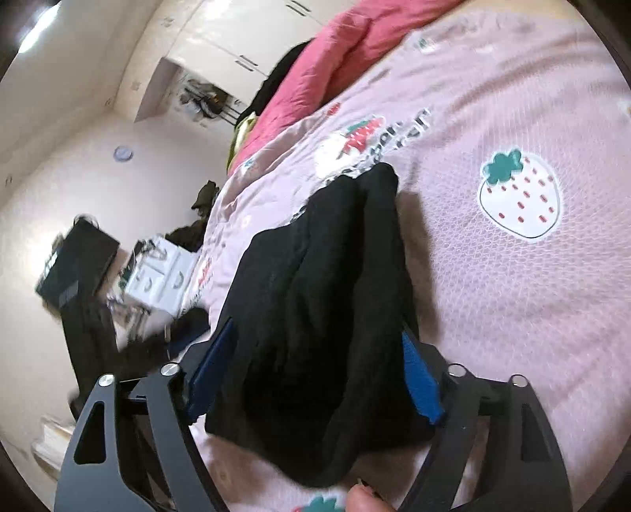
- which nearer the spot at pixel (463, 141) or the spot at pixel (133, 346): spot at pixel (133, 346)
- est. distance the spot at pixel (197, 292) to the spot at pixel (463, 141) (cm): 70.2
- the spot at pixel (279, 210) observed depth (cm): 43.3
- shallower of the spot at pixel (506, 191) and the spot at pixel (189, 290): spot at pixel (506, 191)
- Euclidean the spot at pixel (133, 346)–the spot at pixel (279, 210) (cm): 34.7
